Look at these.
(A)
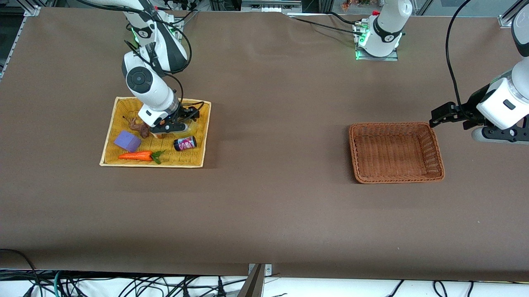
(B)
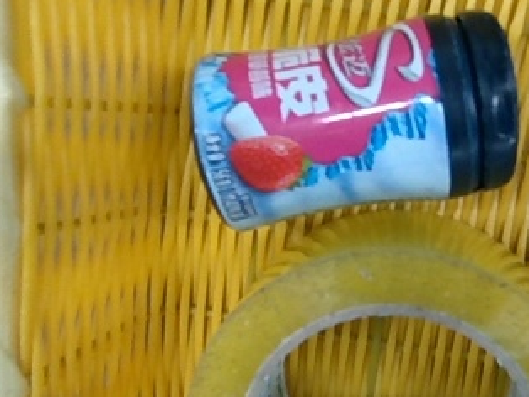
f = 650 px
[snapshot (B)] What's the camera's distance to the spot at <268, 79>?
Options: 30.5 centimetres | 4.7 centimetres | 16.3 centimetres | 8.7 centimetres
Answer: 16.3 centimetres
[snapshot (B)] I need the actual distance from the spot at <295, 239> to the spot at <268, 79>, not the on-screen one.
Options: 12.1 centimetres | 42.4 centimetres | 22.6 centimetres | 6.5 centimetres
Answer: 6.5 centimetres
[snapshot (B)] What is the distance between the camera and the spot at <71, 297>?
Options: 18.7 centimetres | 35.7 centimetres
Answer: 18.7 centimetres
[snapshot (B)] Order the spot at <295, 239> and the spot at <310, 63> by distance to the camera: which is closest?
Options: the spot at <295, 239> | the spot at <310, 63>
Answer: the spot at <310, 63>
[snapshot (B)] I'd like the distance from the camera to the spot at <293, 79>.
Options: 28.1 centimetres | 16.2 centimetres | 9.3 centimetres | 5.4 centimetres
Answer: 16.2 centimetres
